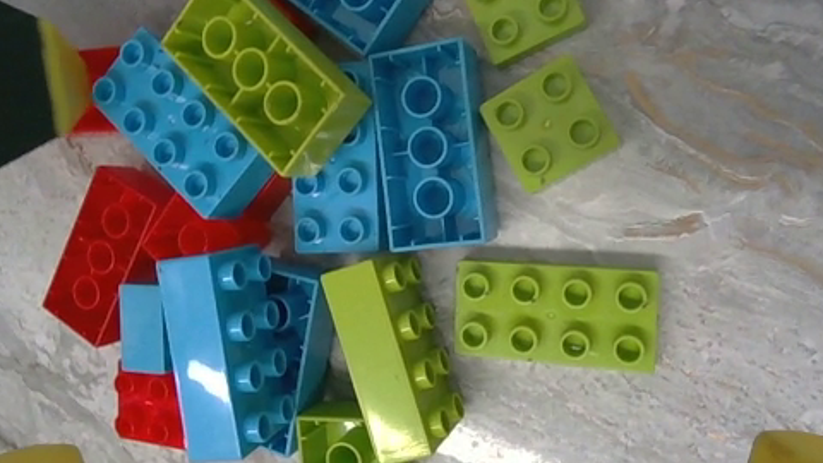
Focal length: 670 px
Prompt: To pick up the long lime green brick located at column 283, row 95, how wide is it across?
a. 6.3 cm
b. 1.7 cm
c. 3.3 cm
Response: c

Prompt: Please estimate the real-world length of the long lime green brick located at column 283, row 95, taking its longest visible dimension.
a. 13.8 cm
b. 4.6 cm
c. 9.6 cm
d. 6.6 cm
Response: d

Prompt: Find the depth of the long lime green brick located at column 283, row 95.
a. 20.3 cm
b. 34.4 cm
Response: a

